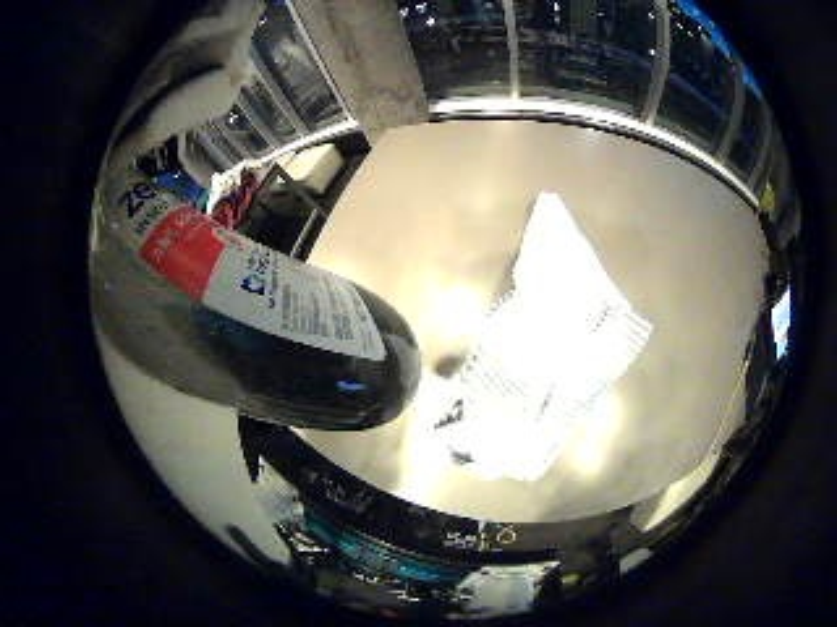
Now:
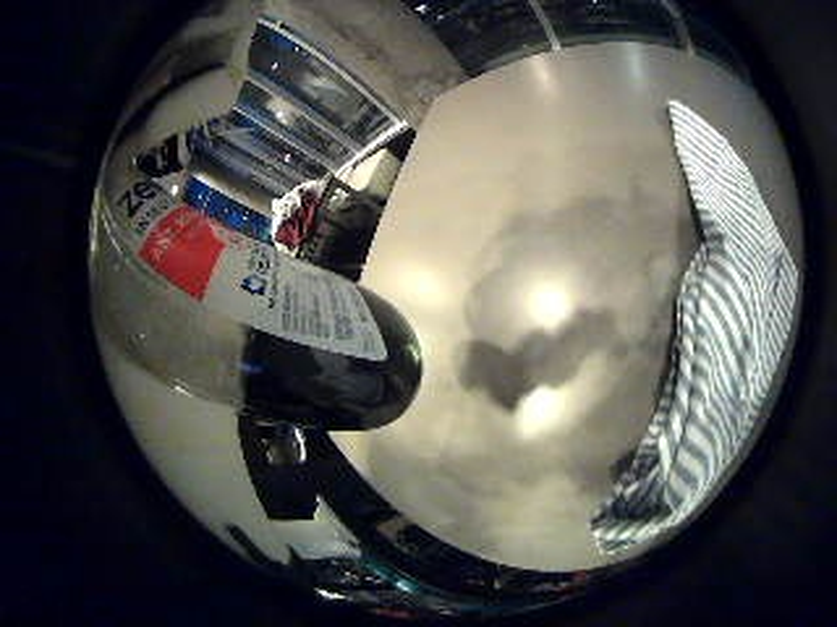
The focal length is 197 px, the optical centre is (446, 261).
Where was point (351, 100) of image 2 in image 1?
[312, 78]
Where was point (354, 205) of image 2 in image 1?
[286, 191]
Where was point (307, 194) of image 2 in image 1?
[248, 175]
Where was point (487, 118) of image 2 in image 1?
[416, 172]
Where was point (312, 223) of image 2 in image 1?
[248, 206]
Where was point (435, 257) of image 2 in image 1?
[359, 270]
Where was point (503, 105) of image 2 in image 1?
[430, 164]
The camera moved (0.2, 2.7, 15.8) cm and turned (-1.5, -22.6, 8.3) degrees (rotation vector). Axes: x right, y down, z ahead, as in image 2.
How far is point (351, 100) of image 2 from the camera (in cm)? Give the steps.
In image 1: (312, 78)
Lens distortion: too large to triangulate
Depth by eye ≈ 197.1 cm
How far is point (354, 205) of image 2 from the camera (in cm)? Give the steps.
In image 1: (286, 191)
Lens distortion: too large to triangulate
Depth by eye ≈ 217.7 cm
